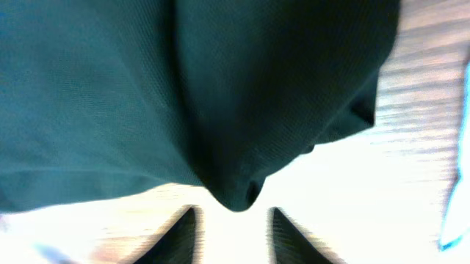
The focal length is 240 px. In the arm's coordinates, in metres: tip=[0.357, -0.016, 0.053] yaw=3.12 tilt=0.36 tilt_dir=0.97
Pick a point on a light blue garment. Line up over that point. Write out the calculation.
Light blue garment: at (456, 224)
Spot straight below the gripper: (248, 148)
Error right in the image ≈ 0.138 m
Error up in the image ≈ -0.059 m
Image right, in the arm's axes = (cos(yaw), sin(yaw)) = (cos(3.12), sin(3.12)) = (-1.000, 0.022)
Image up, in the arm's axes = (-sin(yaw), cos(yaw)) = (-0.022, -1.000)
Move = error right × image right + error up × image up = 0.138 × (-1.000, 0.022) + (-0.059) × (-0.022, -1.000) = (-0.137, 0.062) m
Goal = tip + move = (0.357, -0.016) + (-0.137, 0.062) = (0.220, 0.046) m
Distance to move = √((-0.137)² + 0.062²) = 0.150 m
Lined up before the move (within 0.02 m)? 0.150 ≥ 0.02, so no
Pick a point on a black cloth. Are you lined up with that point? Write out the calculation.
Black cloth: at (164, 91)
Spot straight below the gripper: (248, 148)
Error right in the image ≈ -0.046 m
Error up in the image ≈ 0.024 m
Image right, in the arm's axes = (cos(yaw), sin(yaw)) = (cos(3.12), sin(3.12)) = (-1.000, 0.022)
Image up, in the arm's axes = (-sin(yaw), cos(yaw)) = (-0.022, -1.000)
Move = error right × image right + error up × image up = -0.046 × (-1.000, 0.022) + 0.024 × (-0.022, -1.000) = (0.045, -0.025) m
Goal = tip + move = (0.357, -0.016) + (0.045, -0.025) = (0.402, -0.041) m
Distance to move = √(0.045² + (-0.025)²) = 0.051 m
Lined up (within 0.02 m)? 0.051 ≥ 0.02, so no
